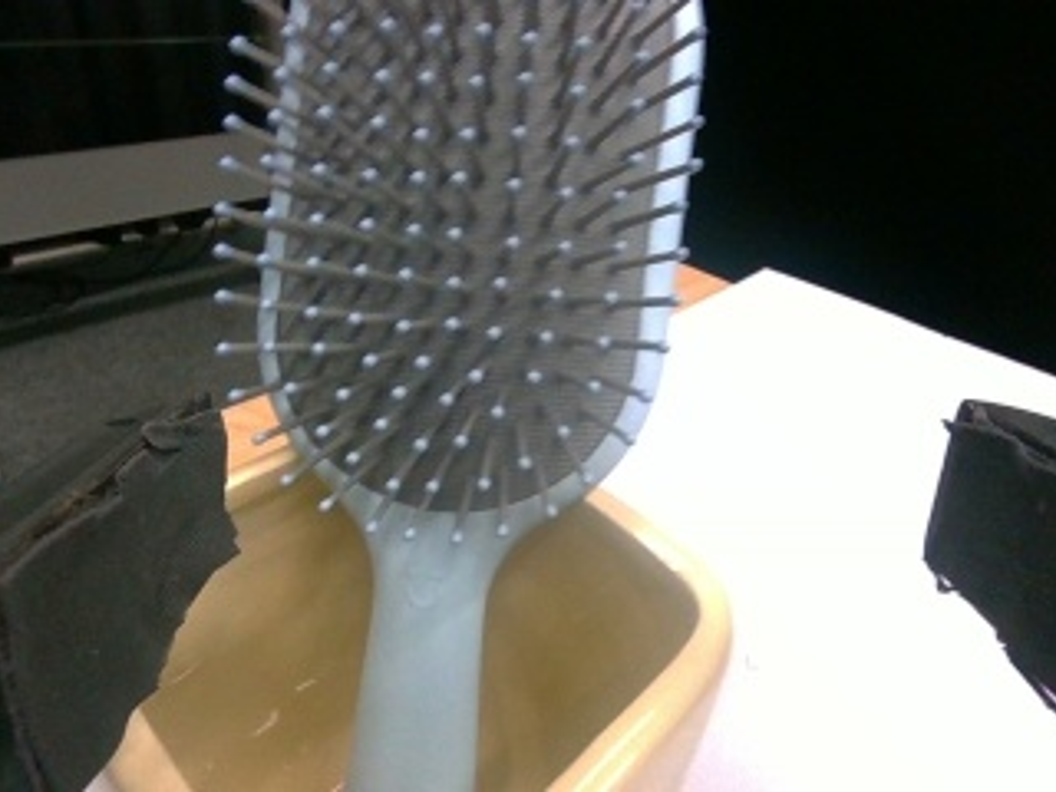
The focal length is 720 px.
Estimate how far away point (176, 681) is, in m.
0.130
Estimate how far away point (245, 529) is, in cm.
12.8
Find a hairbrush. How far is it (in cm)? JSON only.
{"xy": [470, 298], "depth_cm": 9.7}
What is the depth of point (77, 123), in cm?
131.8
